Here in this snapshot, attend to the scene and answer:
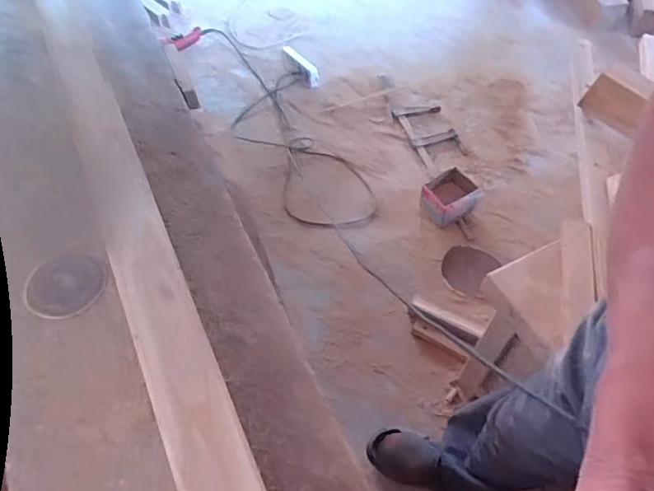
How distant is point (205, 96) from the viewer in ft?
5.904

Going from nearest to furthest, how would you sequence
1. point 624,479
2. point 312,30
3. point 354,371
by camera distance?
point 624,479, point 354,371, point 312,30

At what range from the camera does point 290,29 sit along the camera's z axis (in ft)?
6.876

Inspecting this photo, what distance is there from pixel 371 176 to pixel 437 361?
65.0cm

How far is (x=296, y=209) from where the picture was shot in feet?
5.247

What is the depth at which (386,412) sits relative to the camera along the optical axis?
1.274 meters

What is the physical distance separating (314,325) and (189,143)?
736 millimetres

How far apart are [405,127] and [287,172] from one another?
1.569ft

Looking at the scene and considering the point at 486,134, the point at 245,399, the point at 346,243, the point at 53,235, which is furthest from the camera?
the point at 486,134

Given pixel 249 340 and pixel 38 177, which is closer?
pixel 249 340

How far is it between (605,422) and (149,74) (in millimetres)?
836

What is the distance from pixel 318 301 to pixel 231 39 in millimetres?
1201

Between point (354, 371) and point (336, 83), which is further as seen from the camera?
point (336, 83)

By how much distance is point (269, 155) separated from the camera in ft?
5.546

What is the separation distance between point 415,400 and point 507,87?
1.311 meters

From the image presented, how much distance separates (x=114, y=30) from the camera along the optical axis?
90.6cm

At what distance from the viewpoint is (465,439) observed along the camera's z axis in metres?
1.064

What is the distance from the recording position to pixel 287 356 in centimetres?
59.4

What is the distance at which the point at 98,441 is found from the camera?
0.531 meters

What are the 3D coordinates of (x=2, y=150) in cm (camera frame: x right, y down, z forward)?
(-47.2, -13.8, 76.1)

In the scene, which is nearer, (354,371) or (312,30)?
(354,371)

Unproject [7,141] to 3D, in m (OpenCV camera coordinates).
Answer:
(-0.468, -0.153, 0.768)

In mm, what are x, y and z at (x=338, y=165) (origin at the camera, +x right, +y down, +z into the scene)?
(39, -264, 1726)
